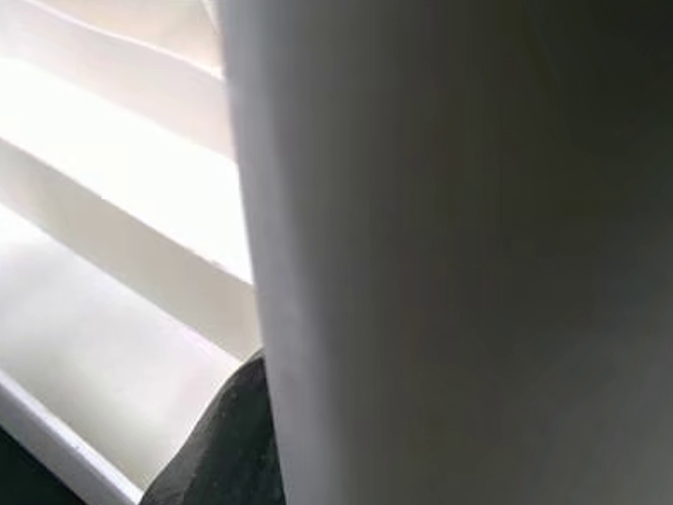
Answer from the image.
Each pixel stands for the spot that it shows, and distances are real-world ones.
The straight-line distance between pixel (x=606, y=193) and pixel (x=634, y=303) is 0.4 in.
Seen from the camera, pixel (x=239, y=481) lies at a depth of 2.5 in.
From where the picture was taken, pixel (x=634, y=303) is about 2.0 in away.
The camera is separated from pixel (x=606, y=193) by 1.9 in.
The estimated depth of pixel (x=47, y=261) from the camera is 8.9 in.
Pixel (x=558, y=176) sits 1.9 in from the camera.
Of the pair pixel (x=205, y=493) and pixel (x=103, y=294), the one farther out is pixel (x=103, y=294).
